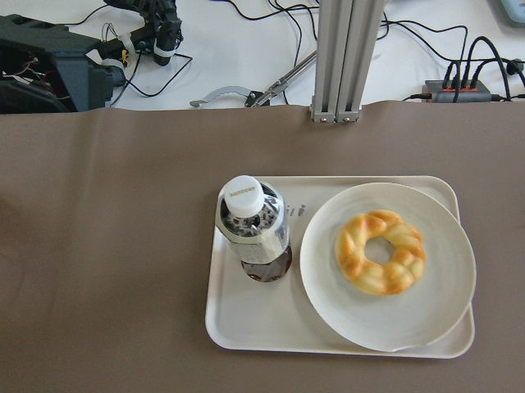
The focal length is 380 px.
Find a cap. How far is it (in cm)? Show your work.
Pixel: (243, 190)
Edge pixels: (244, 175), (244, 217)
Span in the image = 217 - 175 = 42 px
True span: about 3.7 cm
Distance = focal length * true span / span in the image = 380 * 3.7 / 42 = 33.5 cm
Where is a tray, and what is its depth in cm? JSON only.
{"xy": [254, 315], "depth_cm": 46.2}
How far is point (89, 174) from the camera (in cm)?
55.9
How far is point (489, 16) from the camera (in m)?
0.719
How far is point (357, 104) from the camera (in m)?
0.508
